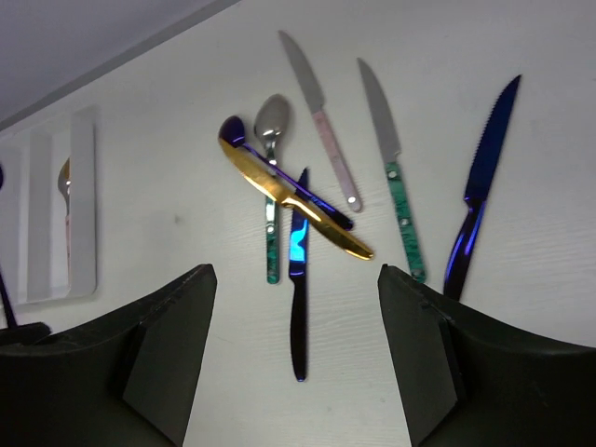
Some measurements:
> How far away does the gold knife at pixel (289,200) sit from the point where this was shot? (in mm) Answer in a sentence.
From the lens, the gold knife at pixel (289,200) is about 380 millimetres away.
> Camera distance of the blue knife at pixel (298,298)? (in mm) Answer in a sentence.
From where the picture was taken, the blue knife at pixel (298,298) is about 370 millimetres away.
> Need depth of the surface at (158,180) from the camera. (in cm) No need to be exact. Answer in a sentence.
The distance between the lens and the surface at (158,180) is 48 centimetres.
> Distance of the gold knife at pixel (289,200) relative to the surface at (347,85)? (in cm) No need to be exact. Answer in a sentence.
In the real scene, the surface at (347,85) and the gold knife at pixel (289,200) are separated by 13 centimetres, point to point.
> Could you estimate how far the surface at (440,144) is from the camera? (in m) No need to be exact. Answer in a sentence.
Relative to the camera, the surface at (440,144) sits at a depth of 0.33 metres.
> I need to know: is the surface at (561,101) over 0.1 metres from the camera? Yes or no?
Yes.
